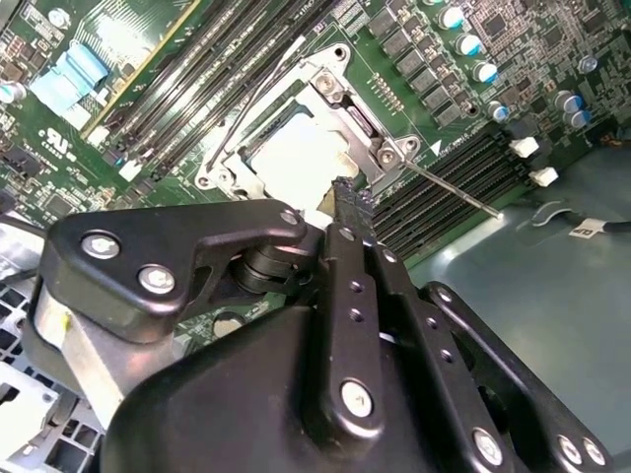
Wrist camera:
Is the surface at (327, 374) or is the surface at (326, 293) the farther one from the camera? I think the surface at (326, 293).
Is the surface at (603, 407) or is the surface at (75, 91) the farther one from the camera? I think the surface at (75, 91).
Is the surface at (376, 167) or is the surface at (343, 225) the farther one from the camera? I think the surface at (376, 167).
If I'm looking through this camera, how far away is the surface at (104, 188)? I'd say 21.1 centimetres.
Quick check: how far is the surface at (75, 91) from the surface at (326, 293)? About 16.8 centimetres apart.
